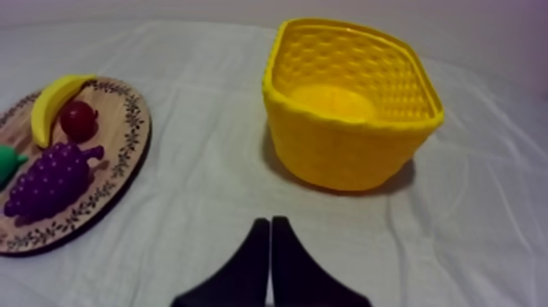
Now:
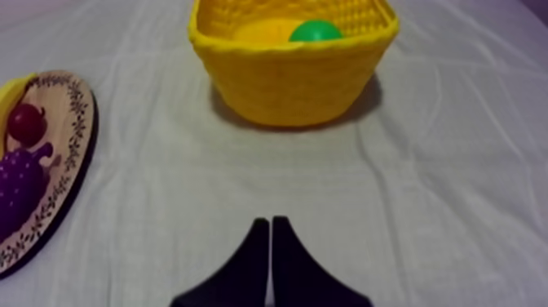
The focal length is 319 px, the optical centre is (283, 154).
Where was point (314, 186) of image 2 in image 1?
[342, 245]
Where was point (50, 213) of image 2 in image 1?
[88, 211]
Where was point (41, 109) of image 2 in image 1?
[95, 111]
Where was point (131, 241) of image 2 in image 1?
[164, 257]
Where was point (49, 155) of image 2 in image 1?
[99, 158]
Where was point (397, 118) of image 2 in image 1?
[424, 199]
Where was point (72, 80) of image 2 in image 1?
[131, 94]
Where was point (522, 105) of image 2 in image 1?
[537, 202]
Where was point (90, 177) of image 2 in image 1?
[134, 189]
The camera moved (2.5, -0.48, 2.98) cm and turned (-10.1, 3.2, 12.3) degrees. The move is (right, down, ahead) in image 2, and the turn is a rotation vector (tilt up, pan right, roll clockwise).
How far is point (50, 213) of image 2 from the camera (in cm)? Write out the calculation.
Same point in image 1: (88, 211)
Lens distortion: too large to triangulate
Estimated depth: about 24.2 cm
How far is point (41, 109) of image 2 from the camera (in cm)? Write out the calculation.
Same point in image 1: (95, 111)
Lens distortion: too large to triangulate
Estimated depth: about 33.0 cm
